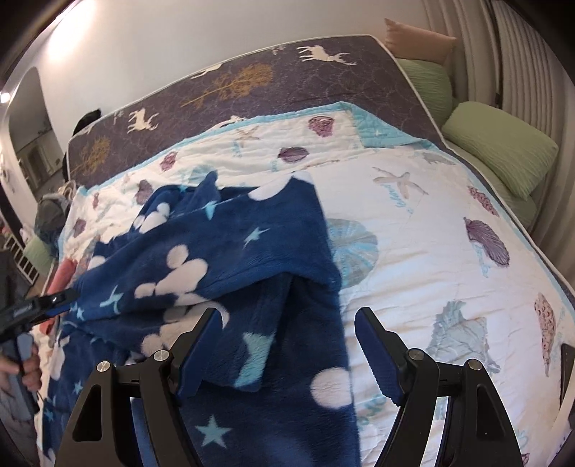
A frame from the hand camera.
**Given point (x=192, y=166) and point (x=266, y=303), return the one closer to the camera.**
Point (x=266, y=303).

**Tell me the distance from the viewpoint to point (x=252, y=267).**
17.5 centimeters.

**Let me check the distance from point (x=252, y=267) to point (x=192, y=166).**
60.7 centimeters.

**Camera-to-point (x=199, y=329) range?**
8.8 centimeters.

